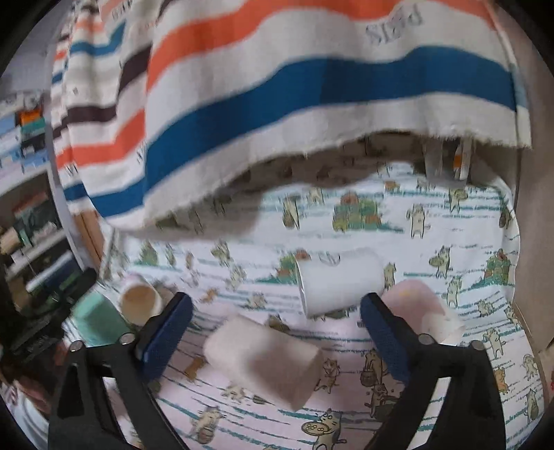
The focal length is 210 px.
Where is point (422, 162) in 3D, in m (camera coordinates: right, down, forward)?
(0.279, -0.135, 0.320)

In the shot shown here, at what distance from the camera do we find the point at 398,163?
0.34m

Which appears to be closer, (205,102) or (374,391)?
(374,391)

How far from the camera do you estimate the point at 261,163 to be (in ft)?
1.50

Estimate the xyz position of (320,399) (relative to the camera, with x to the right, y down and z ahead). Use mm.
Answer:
(45, 172, 167)

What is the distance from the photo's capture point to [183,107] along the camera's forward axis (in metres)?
0.21

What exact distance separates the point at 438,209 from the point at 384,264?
0.403 feet

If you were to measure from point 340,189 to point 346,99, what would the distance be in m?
0.13

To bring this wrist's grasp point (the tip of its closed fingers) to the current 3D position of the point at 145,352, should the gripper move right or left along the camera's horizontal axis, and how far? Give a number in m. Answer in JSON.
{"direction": "left", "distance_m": 0.051}

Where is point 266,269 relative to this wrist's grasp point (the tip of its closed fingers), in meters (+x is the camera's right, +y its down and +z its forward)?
(-0.020, 0.029, 0.252)

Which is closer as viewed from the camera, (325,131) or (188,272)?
(325,131)

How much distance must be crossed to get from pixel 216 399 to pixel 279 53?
402 mm

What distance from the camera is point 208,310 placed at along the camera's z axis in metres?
0.33

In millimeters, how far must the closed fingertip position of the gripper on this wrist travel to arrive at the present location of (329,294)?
137

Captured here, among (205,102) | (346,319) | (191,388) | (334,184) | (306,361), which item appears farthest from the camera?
(334,184)

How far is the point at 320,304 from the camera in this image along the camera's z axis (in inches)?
9.73

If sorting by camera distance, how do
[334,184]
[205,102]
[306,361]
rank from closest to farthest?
[306,361], [205,102], [334,184]

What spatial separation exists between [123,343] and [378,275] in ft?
0.89

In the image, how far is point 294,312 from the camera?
0.981 ft

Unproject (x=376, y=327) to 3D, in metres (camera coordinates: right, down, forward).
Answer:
(0.048, 0.045, 0.087)

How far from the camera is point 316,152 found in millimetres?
419

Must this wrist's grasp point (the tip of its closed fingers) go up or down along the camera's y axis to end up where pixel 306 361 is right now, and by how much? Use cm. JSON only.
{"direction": "down", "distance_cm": 7.1}

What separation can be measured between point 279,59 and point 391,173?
0.830 feet

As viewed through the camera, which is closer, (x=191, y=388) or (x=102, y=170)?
(x=191, y=388)

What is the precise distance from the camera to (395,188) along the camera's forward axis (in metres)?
0.27

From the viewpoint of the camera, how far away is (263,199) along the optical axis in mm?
340

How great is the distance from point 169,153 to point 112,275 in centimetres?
52.3
